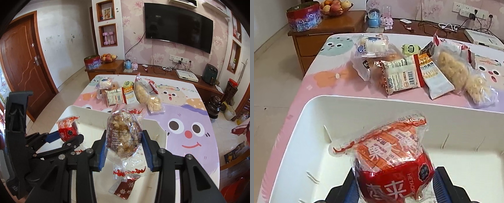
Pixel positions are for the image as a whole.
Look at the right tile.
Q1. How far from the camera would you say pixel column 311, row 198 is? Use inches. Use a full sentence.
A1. Seen from the camera, pixel column 311, row 198 lies at a depth of 7.9 in.

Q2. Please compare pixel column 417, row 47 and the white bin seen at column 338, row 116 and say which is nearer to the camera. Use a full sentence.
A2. Of pixel column 417, row 47 and the white bin seen at column 338, row 116, nearest the camera position is the white bin seen at column 338, row 116.

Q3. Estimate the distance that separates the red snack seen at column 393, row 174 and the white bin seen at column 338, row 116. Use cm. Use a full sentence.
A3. The segment joining the red snack seen at column 393, row 174 and the white bin seen at column 338, row 116 has a length of 16.2 cm.

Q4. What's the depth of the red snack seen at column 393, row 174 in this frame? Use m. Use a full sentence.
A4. From where the picture was taken, the red snack seen at column 393, row 174 is about 0.087 m away.

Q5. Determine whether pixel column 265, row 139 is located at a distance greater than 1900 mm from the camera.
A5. no

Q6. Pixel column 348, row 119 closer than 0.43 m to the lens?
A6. yes

